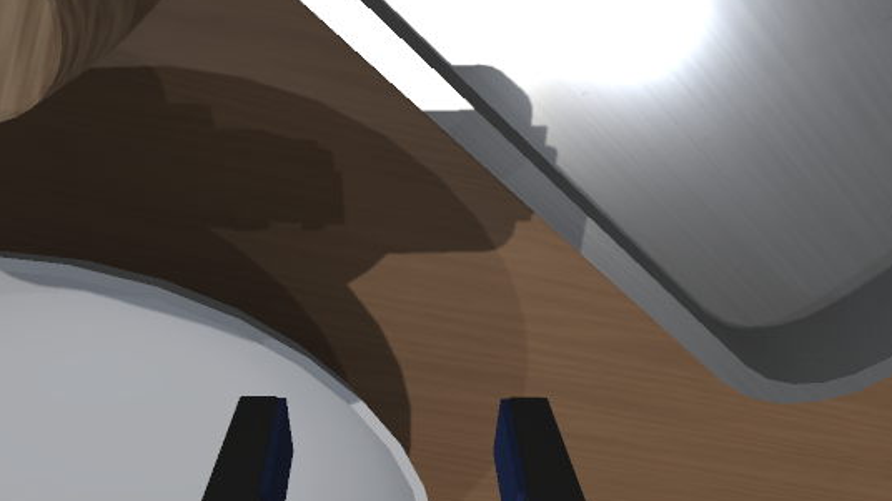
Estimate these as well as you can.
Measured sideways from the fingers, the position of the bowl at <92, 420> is 9.2 centimeters to the left.
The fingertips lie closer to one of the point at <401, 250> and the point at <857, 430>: the point at <401, 250>.
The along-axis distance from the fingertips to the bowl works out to 5.9 centimeters.
